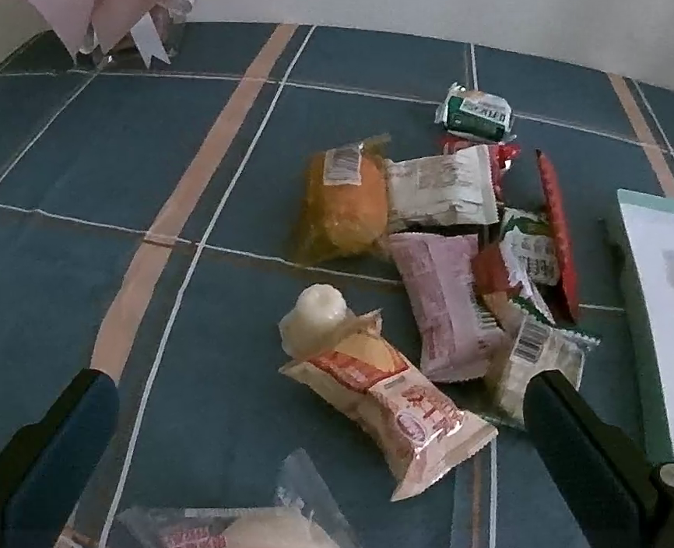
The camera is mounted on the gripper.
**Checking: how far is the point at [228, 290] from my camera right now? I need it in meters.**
0.296 meters.

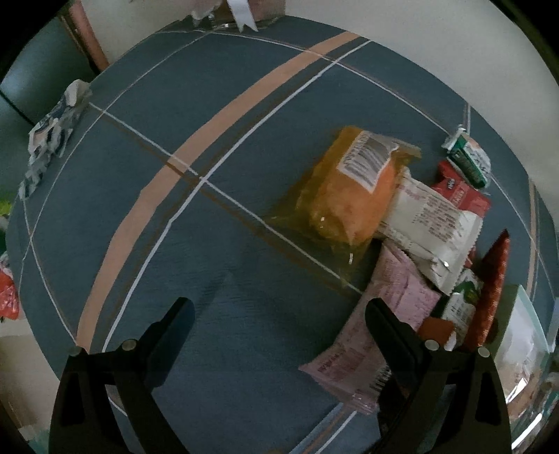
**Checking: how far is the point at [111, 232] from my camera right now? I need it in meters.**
0.143 meters.

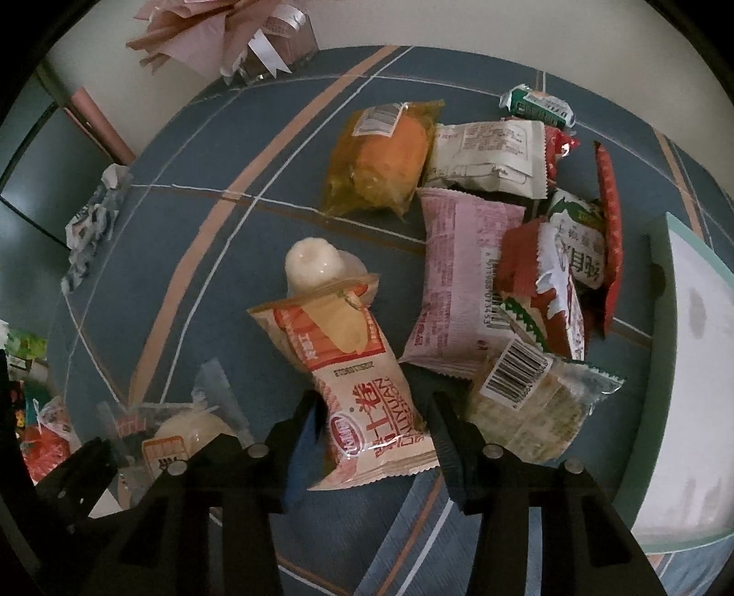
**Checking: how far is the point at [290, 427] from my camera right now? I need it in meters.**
0.085 meters.

